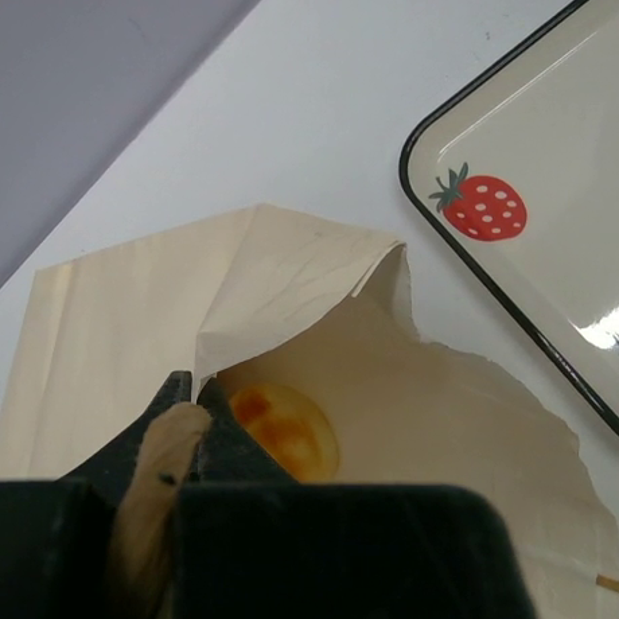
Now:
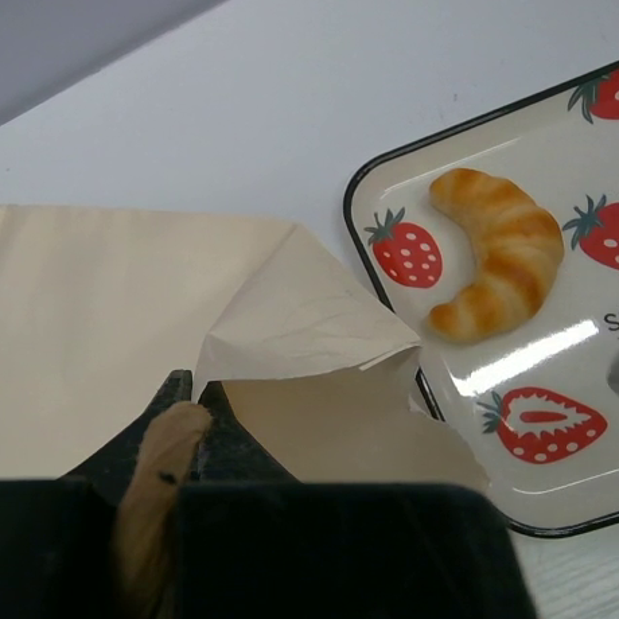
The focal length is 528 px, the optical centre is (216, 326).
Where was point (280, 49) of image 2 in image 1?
[297, 52]
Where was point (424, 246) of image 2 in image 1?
[500, 195]
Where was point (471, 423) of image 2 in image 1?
[606, 365]
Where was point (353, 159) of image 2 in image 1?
[398, 132]
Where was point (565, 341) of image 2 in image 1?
out of view
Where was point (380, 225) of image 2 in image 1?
[445, 188]
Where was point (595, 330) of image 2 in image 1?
out of view
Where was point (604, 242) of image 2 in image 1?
out of view
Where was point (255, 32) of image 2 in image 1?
[268, 46]
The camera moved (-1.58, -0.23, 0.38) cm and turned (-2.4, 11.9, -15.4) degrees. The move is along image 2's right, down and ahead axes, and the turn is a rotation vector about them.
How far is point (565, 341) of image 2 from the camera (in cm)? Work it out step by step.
Same point in image 1: out of view, so can't triangulate
Estimated depth ≈ 32.5 cm
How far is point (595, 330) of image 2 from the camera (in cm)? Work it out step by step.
Same point in image 1: out of view, so can't triangulate
Estimated depth ≈ 32.3 cm
